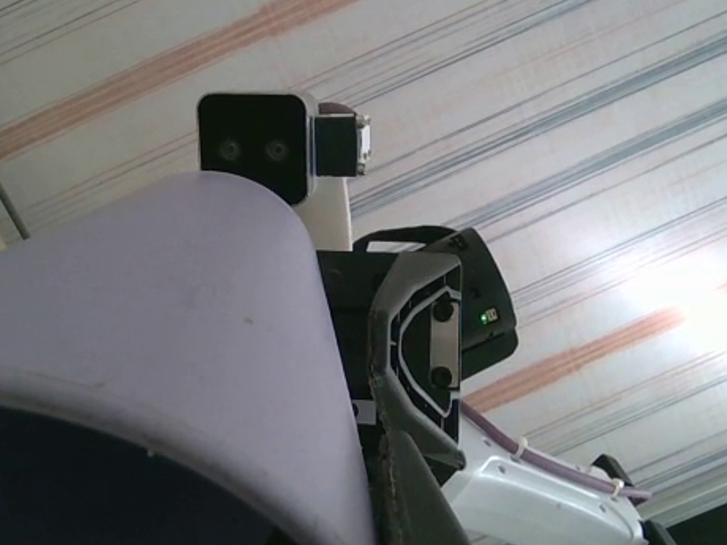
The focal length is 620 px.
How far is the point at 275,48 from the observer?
658 mm

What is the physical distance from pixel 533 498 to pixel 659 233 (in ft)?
1.64

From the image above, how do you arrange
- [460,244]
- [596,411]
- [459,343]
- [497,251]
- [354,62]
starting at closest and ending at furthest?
[459,343], [460,244], [354,62], [497,251], [596,411]

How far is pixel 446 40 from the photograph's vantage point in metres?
0.67

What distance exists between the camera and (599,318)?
791 millimetres

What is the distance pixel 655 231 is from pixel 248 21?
54.5 cm

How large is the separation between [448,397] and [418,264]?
0.04m

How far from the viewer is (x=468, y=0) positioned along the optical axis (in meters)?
0.67

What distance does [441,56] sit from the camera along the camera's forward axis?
2.227 ft

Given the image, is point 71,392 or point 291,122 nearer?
point 71,392

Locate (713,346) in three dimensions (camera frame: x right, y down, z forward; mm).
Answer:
(464, 98, 821)

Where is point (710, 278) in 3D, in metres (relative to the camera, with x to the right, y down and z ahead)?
(0.446, 0.008, 0.792)

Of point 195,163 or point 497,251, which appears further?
point 497,251

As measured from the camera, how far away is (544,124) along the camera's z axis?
71.3 centimetres

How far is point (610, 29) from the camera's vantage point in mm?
690

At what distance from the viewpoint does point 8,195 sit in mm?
658

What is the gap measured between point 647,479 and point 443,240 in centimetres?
73.3
